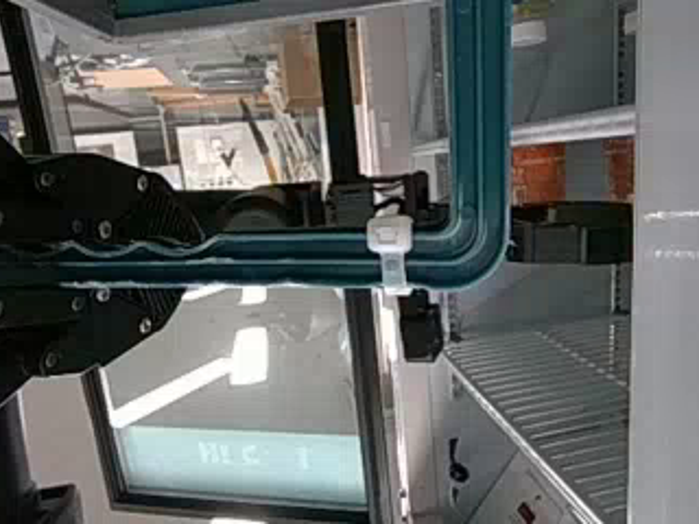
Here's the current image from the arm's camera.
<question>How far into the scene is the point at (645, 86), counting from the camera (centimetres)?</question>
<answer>18.1 centimetres.</answer>
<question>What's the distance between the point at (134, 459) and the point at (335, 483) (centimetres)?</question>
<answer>42.3 centimetres.</answer>
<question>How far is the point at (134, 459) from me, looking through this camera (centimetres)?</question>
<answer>96.1 centimetres.</answer>
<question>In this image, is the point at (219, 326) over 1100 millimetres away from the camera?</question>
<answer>No.</answer>
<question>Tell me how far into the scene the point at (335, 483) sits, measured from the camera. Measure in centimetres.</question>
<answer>87.5 centimetres.</answer>
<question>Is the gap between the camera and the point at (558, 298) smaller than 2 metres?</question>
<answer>Yes.</answer>
